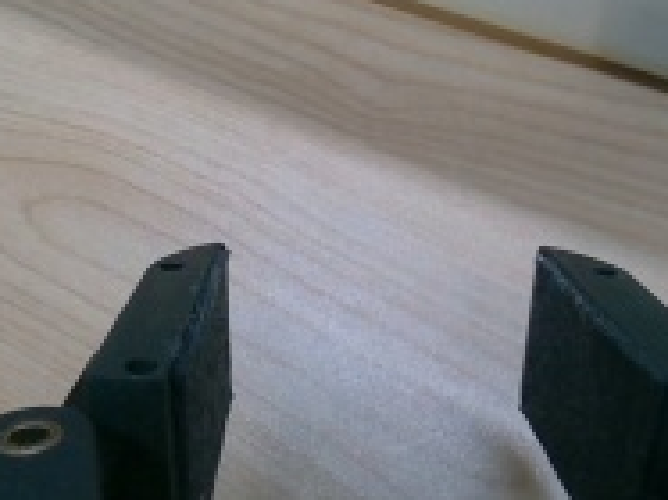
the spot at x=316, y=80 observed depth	6.5 inches
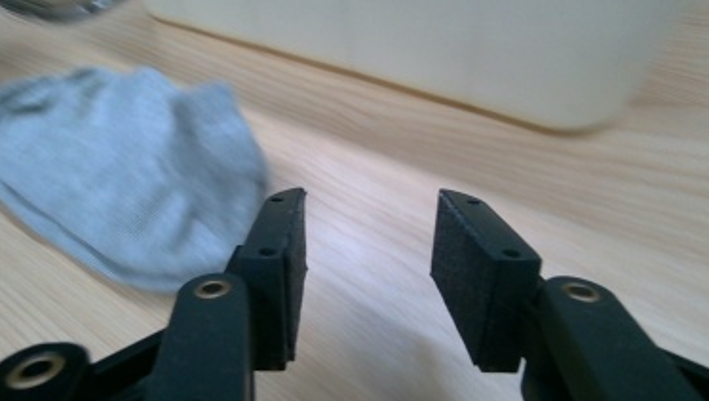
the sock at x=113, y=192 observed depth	5.9 inches
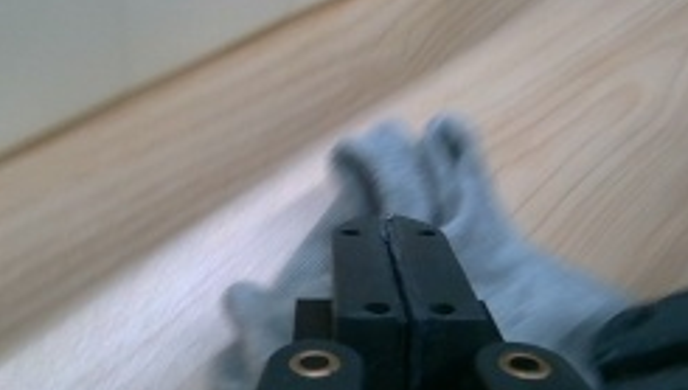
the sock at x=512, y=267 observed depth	5.2 inches
